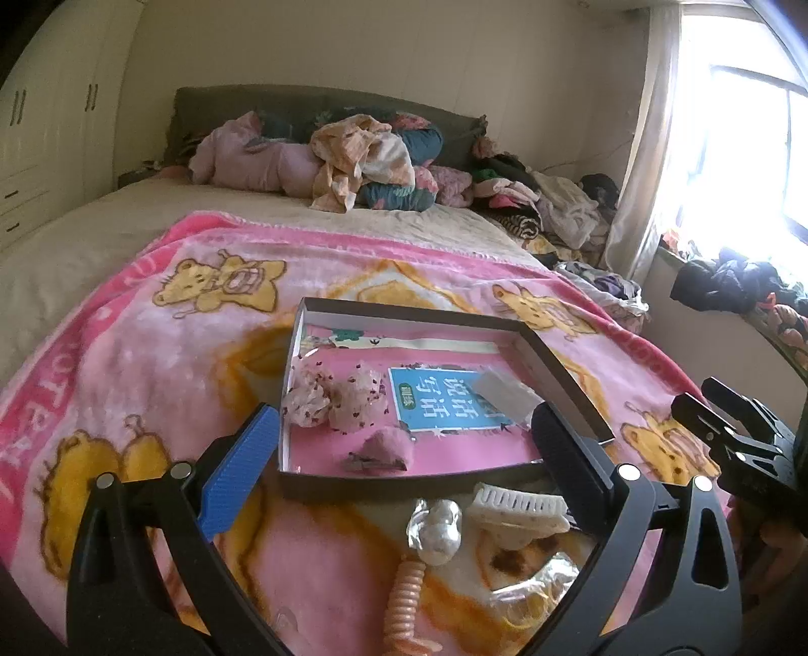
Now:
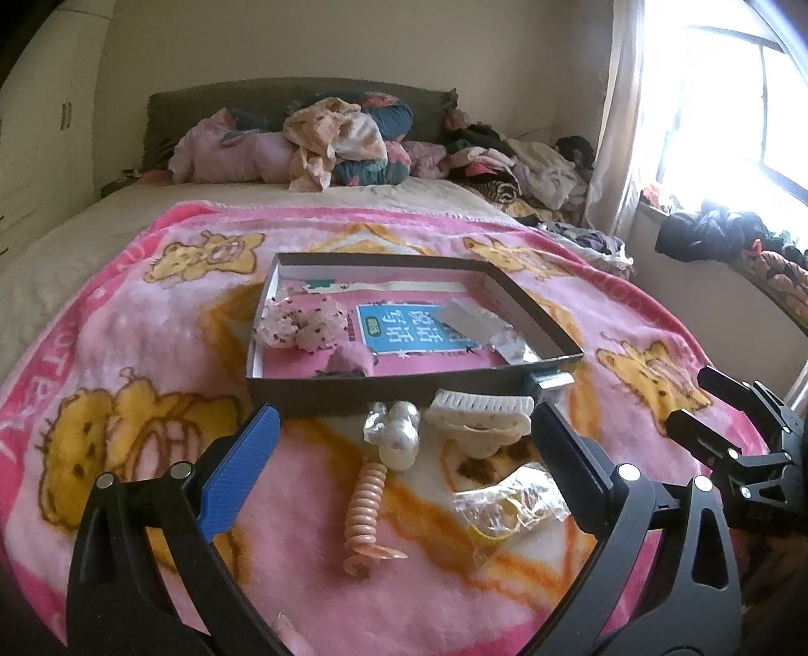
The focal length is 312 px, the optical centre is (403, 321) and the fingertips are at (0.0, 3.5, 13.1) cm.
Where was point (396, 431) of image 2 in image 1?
[440, 537]
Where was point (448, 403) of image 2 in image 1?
[490, 502]
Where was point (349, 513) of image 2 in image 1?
[389, 612]
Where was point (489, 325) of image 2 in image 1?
[524, 400]
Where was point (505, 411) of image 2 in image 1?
[546, 512]
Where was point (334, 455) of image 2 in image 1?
[369, 547]
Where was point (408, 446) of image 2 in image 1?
[451, 551]
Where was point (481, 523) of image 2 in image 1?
[511, 615]
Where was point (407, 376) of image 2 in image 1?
[450, 473]
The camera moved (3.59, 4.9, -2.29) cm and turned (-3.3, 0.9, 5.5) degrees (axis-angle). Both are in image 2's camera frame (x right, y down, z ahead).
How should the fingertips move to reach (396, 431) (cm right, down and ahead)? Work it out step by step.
Match in image 1: (440, 537)
Lens distortion: too large to triangulate
Depth: about 18.1 cm
Right of the camera: about -0.4 cm
Down from the camera: about 6.7 cm
From the fingertips = (right, down, depth) - fingertips = (-0.4, 6.7, 18.1) - (0.0, 3.5, 13.1) = (-0.4, 3.2, 5.0) cm
Between the fingers? no
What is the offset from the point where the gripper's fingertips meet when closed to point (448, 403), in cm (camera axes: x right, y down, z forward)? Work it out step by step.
Match in image 1: (490, 502)
Lens distortion: too large to triangulate
Depth: about 21.0 cm
Right of the camera: about 3.2 cm
Down from the camera: about 5.8 cm
From the fingertips = (right, down, depth) - fingertips = (3.2, 5.8, 21.0) - (0.0, 3.5, 13.1) = (3.2, 2.3, 7.9) cm
Between the fingers? no
